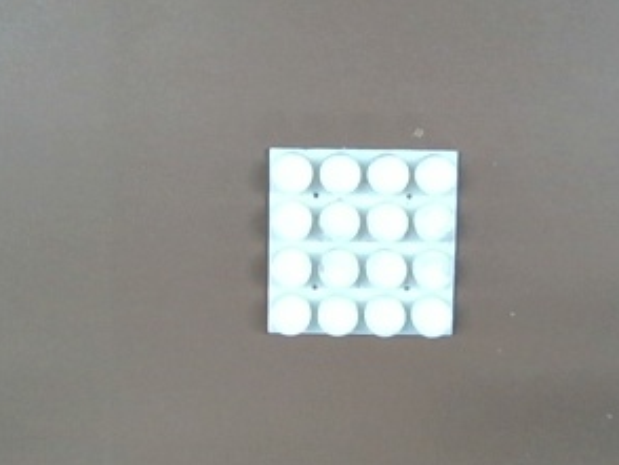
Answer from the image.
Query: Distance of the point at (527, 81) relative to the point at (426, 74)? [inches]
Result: 2.7
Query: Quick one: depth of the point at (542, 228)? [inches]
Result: 22.0
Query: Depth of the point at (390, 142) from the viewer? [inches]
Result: 21.8
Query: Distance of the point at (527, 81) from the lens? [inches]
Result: 21.5
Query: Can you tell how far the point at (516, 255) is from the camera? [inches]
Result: 22.1
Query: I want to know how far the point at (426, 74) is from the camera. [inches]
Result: 21.6
